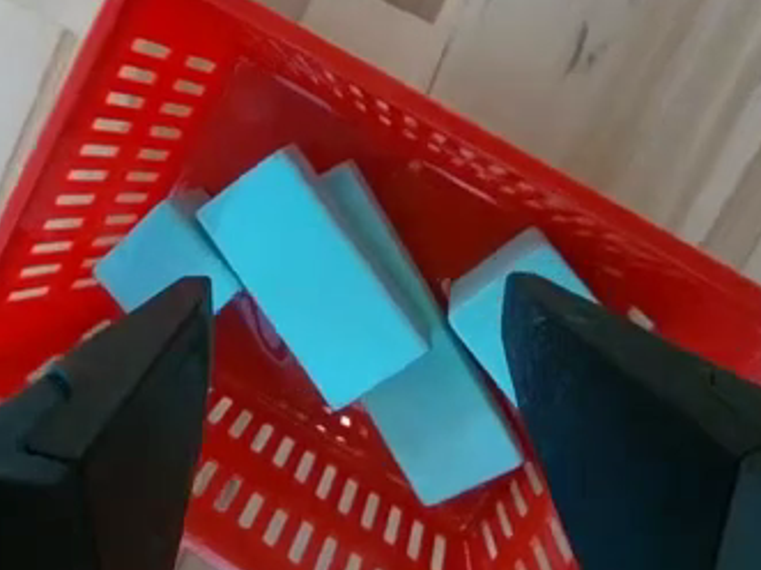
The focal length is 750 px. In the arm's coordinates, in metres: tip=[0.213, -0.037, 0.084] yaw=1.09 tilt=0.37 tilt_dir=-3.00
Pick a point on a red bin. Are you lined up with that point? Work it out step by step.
Red bin: pixel (54, 249)
Going straight down, the gripper lands at: (417, 234)
Error right in the image ≈ -0.088 m
Error up in the image ≈ -0.002 m
Image right, in the arm's axes = (cos(yaw), sin(yaw)) = (cos(1.09), sin(1.09)) = (0.462, 0.887)
Image up, in the arm's axes = (-sin(yaw), cos(yaw)) = (-0.887, 0.462)
Move = error right × image right + error up × image up = -0.088 × (0.462, 0.887) + (-0.002) × (-0.887, 0.462) = (-0.039, -0.079) m
New position = tip + move = (0.213, -0.037) + (-0.039, -0.079) = (0.174, -0.116) m
Distance to move = √((-0.039)² + (-0.079)²) = 0.088 m
Lined up (within 0.02 m)? 0.088 ≥ 0.02, so no
